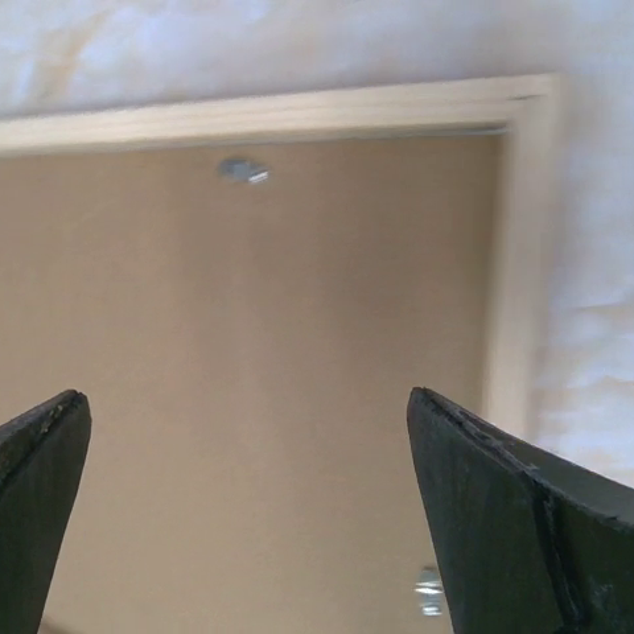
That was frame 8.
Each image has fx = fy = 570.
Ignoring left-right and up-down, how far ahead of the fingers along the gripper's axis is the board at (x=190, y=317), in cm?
Around 10.7 cm to go.

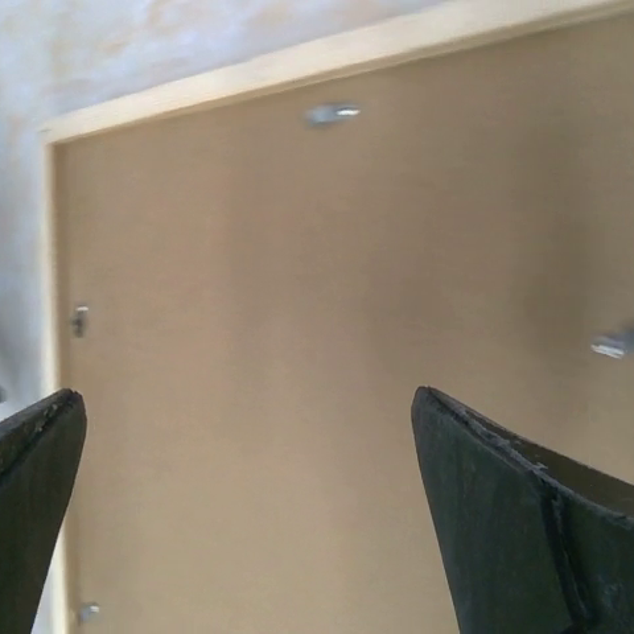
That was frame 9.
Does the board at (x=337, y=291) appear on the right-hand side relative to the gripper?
yes

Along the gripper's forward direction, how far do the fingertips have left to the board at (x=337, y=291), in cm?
Around 9.8 cm forward.

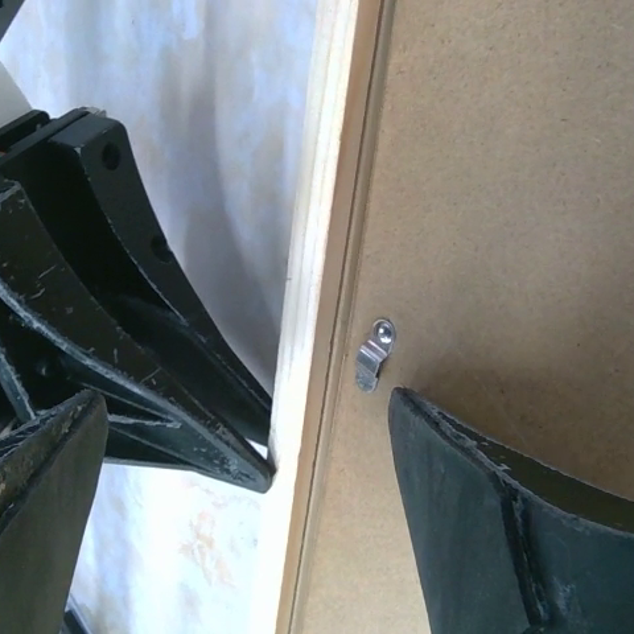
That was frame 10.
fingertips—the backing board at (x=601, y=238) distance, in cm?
It's 8.8 cm.

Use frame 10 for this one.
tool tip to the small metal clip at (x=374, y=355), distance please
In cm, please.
Approximately 3.8 cm.

